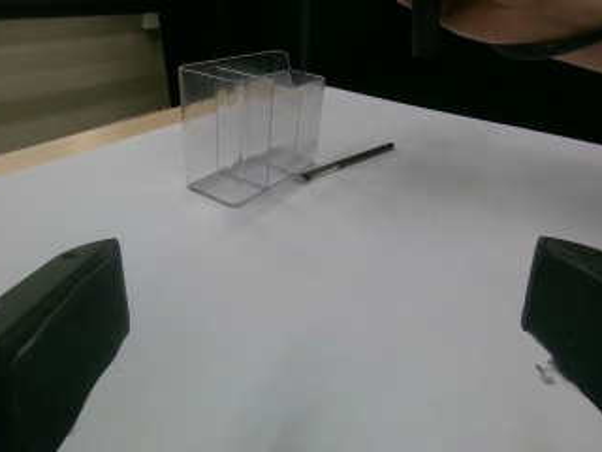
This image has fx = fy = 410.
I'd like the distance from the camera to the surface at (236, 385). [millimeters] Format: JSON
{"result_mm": 192}

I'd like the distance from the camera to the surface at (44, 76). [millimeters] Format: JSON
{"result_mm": 1317}

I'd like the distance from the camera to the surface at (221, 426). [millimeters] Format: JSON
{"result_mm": 173}

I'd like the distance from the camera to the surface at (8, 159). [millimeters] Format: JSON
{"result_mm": 414}

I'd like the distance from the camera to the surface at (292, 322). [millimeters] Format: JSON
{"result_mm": 229}

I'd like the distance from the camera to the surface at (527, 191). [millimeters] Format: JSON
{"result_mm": 405}

